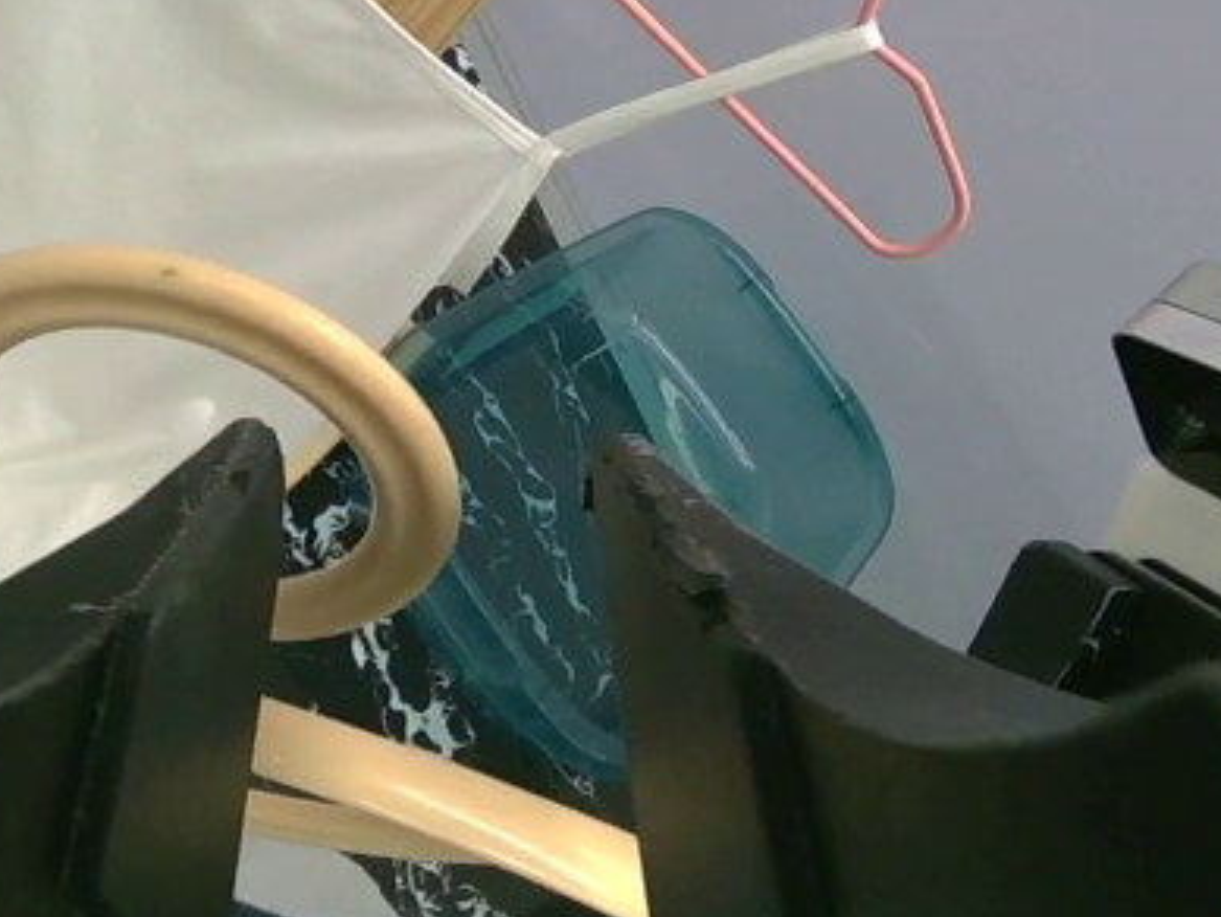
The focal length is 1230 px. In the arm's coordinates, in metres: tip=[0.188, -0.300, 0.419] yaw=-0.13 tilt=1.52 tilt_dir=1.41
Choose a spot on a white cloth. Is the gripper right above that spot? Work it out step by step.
White cloth: at (111, 45)
Where the gripper would land: (434, 471)
Error right in the image ≈ -0.018 m
Error up in the image ≈ 0.252 m
Image right, in the arm's axes = (cos(yaw), sin(yaw)) = (cos(-0.13), sin(-0.13)) = (0.992, -0.130)
Image up, in the arm's axes = (-sin(yaw), cos(yaw)) = (0.130, 0.992)
Move = error right × image right + error up × image up = -0.018 × (0.992, -0.130) + 0.252 × (0.130, 0.992) = (0.015, 0.252) m
Goal = tip + move = (0.188, -0.300) + (0.015, 0.252) = (0.203, -0.048) m
Length of the move = √(0.015² + 0.252²) = 0.252 m
Lined up (within 0.02 m)? 0.252 ≥ 0.02, so no
